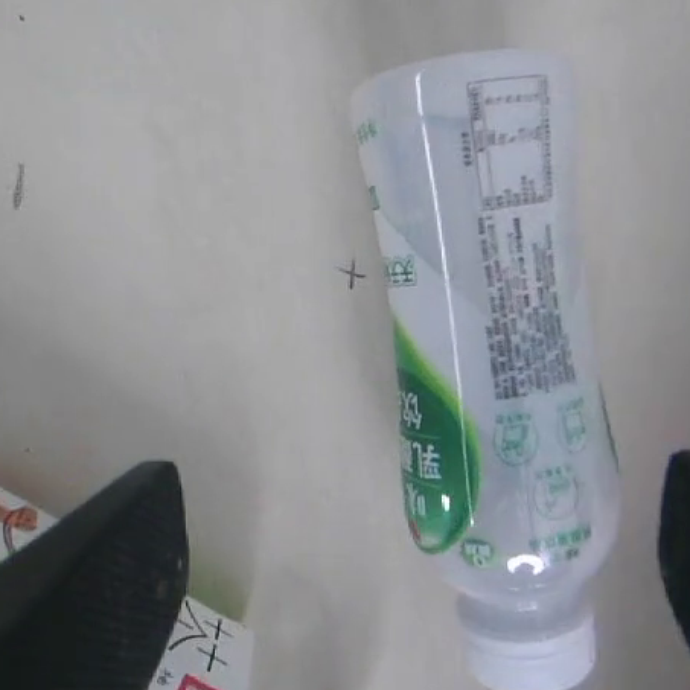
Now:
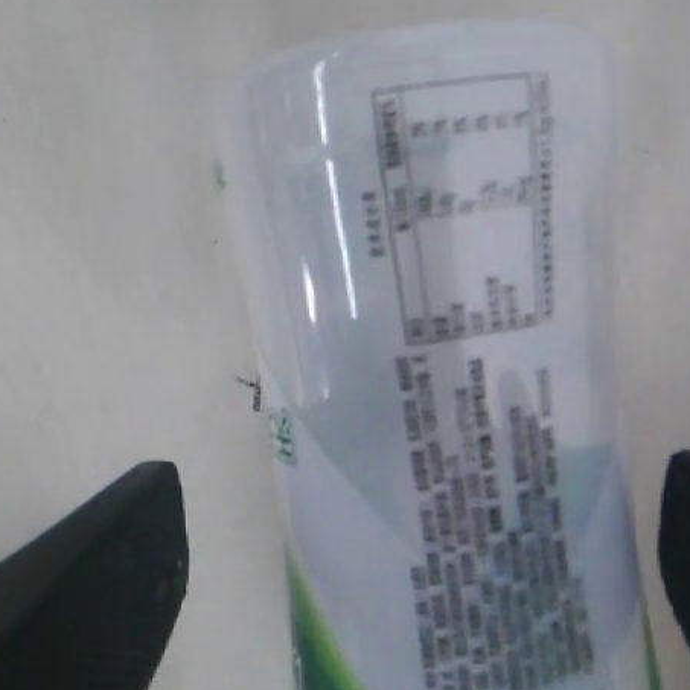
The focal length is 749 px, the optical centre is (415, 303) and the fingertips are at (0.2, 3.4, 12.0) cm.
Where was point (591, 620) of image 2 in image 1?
[574, 357]
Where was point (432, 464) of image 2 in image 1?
[495, 272]
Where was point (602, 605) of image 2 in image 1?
[580, 352]
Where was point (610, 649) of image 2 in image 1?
[582, 374]
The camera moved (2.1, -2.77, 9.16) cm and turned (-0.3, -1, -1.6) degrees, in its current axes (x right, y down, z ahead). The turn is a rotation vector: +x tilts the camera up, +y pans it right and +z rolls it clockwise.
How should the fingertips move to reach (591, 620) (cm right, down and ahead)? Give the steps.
In image 1: (574, 357)
Lens distortion: small
Corrected for the turn = (574, 357) rotated by (0.3, 1, 1.6) degrees = (586, 358)
Parallax in y = 358 - 620 = -262 px
Pixels from centre = 358 - 303 = 55 px
Depth = (focal length · move down - pixels from centre · move ahead) / parallax = (749 · (-2.77) - 55 · 9.16) / (-262) = (-2074.73 - 503.8) / (-262) = -2578.53 / (-262) = 9.8 cm
Right of the camera = (x - centre x) · depth / focal length = (591 - 415) · 9.8 / 749 = 2.3 cm
Down from the camera = (y - centre y) · depth / focal length = (620 - 303) · 9.8 / 749 = 4.1 cm
Offset = (right, down, depth) - fingertips = (2.3, 4.1, 9.8) - (0.2, 3.4, 12.0) = (2.1, 0.7, -2.2) cm
Would the fingertips close on that exact spot? maybe
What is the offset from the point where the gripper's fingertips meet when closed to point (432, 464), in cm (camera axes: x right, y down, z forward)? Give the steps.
In image 1: (495, 272)
Lens distortion: small
Corrected for the turn = (495, 272) rotated by (0.3, 1, 1.6) degrees = (509, 270)
Parallax in y = 270 - 464 = -194 px
Pixels from centre = 270 - 303 = -33 px
Depth = (focal length · move down - pixels from centre · move ahead) / parallax = (749 · (-2.77) - (-33) · 9.16) / (-194) = (-2074.73 - (-302.28)) / (-194) = -1772.45 / (-194) = 9.1 cm
Right of the camera = (x - centre x) · depth / focal length = (432 - 415) · 9.1 / 749 = 0.2 cm
Down from the camera = (y - centre y) · depth / focal length = (464 - 303) · 9.1 / 749 = 2.0 cm
Offset = (right, down, depth) - fingertips = (0.2, 2.0, 9.1) - (0.2, 3.4, 12.0) = (0.0, -1.4, -2.9) cm
Would the fingertips close on that exact spot? no
